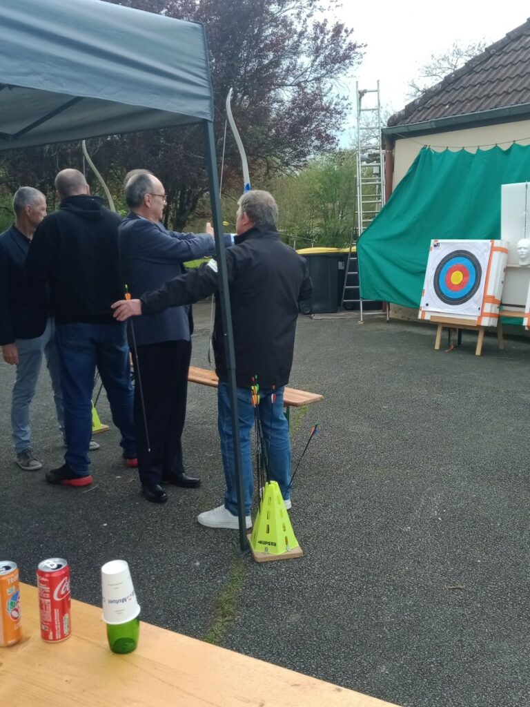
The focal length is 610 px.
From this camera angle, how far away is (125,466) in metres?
4.11

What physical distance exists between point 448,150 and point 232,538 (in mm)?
6968

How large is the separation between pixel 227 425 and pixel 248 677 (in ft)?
5.56

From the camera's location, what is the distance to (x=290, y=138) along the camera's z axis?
12984mm

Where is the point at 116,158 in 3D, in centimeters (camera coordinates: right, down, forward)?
(-291, -383, 1195)

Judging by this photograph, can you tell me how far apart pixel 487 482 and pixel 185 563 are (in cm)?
194

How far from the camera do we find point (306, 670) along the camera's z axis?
2133 millimetres

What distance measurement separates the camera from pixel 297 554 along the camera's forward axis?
9.49 ft

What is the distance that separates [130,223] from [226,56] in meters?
10.0

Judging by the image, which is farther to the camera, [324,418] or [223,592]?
[324,418]

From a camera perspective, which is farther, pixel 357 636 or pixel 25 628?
pixel 357 636

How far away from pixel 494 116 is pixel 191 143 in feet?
20.8

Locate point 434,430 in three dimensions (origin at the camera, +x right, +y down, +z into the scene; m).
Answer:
(1.30, 0.59, 4.66)

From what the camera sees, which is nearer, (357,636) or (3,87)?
(357,636)

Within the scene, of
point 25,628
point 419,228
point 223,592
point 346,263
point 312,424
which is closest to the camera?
point 25,628

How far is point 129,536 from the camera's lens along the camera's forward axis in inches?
123

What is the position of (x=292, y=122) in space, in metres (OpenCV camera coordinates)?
(0.57, -4.86, 12.80)

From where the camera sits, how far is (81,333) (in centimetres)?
351

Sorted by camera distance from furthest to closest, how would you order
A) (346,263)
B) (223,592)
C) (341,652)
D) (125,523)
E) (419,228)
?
(346,263)
(419,228)
(125,523)
(223,592)
(341,652)

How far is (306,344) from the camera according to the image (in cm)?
822

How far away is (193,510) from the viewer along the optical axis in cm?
341

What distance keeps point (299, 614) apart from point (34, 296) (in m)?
2.46

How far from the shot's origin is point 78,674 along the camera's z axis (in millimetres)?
1405
